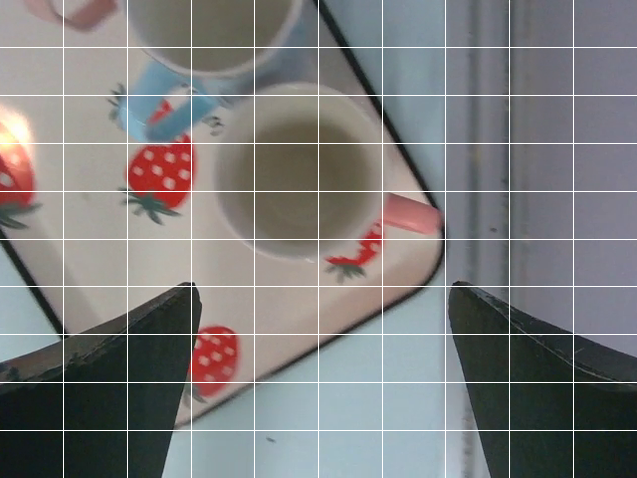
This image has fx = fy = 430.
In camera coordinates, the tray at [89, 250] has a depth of 30 centimeters.
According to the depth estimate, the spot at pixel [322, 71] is 29 centimeters from the camera.
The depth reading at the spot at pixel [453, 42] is 30 centimeters.
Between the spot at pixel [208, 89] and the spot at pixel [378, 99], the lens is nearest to the spot at pixel [208, 89].
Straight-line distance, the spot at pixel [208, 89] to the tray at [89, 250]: 17 centimeters.
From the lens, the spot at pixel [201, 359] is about 30 centimeters away.
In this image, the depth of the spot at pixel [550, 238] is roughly 31 centimeters.
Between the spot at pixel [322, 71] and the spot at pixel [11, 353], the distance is 30 centimeters.
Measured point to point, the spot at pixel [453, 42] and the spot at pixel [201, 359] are 29 centimeters apart.
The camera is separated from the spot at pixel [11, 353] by 31 centimeters.
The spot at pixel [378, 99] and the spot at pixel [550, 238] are 16 centimeters apart.
